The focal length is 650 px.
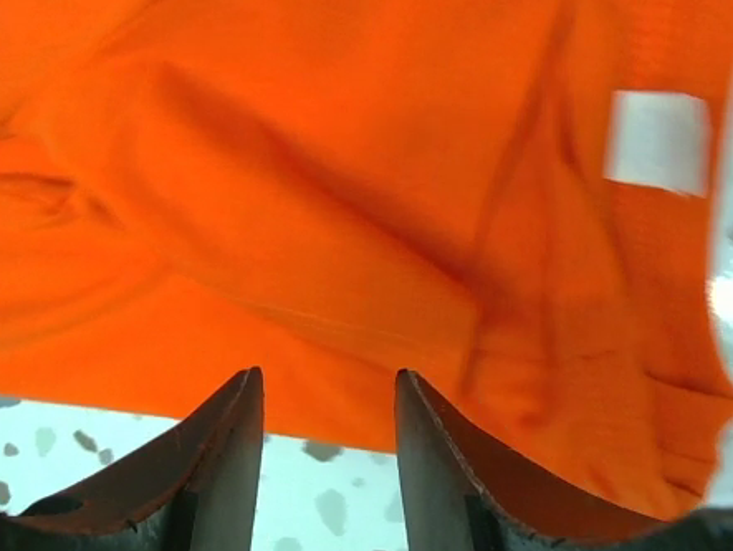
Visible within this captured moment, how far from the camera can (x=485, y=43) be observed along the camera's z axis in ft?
0.65

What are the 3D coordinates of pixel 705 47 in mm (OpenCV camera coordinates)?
(94, -63, 188)

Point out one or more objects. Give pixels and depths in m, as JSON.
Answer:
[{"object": "small white neck tag", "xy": [659, 144], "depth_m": 0.193}]

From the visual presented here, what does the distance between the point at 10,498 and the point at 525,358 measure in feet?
0.91

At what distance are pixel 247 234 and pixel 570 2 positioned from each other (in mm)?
122

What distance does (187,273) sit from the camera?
0.768 feet

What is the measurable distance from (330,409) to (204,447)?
160mm

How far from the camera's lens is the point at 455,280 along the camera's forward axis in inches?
8.63

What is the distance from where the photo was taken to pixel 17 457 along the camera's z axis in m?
0.32

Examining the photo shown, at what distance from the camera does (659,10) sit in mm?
187

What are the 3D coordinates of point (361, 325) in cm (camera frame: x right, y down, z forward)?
(-0.2, 1.7, 22.2)

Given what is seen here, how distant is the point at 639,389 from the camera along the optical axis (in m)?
0.19

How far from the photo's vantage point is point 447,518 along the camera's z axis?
80mm

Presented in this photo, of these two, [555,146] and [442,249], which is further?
[442,249]

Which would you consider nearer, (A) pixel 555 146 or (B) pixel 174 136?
(A) pixel 555 146

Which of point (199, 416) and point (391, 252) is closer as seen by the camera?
point (199, 416)

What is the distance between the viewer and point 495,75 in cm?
20.1

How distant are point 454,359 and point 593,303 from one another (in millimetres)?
49
